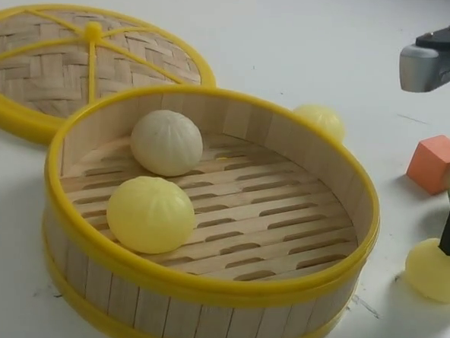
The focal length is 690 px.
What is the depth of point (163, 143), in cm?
49.8
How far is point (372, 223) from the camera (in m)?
0.466
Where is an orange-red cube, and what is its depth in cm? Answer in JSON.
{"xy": [434, 164], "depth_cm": 62.8}
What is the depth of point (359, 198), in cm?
50.3
